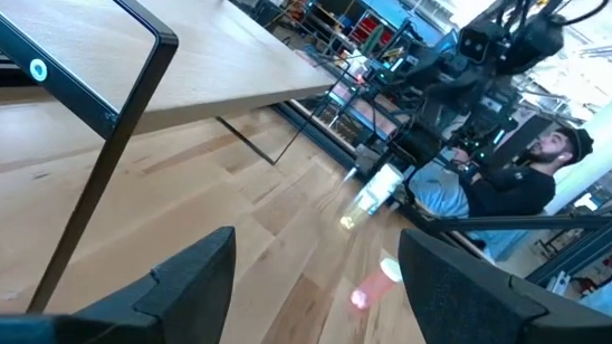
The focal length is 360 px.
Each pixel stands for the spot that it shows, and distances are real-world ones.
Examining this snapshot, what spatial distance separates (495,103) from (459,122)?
0.186ft

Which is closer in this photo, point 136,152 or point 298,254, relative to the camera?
point 136,152

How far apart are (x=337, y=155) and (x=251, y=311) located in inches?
19.07

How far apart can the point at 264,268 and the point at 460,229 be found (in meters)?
0.507

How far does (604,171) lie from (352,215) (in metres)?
3.223

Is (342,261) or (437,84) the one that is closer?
(342,261)

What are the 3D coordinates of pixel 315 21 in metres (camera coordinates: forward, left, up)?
(2.965, -0.073, 1.214)

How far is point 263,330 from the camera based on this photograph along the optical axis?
28.9cm

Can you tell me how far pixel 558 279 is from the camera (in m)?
0.674

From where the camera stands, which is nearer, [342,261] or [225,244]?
[225,244]

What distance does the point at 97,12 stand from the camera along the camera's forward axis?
7.07 inches

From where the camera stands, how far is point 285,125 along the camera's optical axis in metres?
0.715

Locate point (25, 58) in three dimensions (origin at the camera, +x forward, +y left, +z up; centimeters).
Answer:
(12.6, 10.1, 4.1)

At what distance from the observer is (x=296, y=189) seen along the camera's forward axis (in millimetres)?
526

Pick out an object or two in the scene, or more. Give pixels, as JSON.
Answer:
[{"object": "person", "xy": [536, 162]}]

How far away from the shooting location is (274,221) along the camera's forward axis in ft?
1.384

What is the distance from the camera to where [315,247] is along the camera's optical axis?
434 mm

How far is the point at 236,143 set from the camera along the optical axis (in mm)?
521
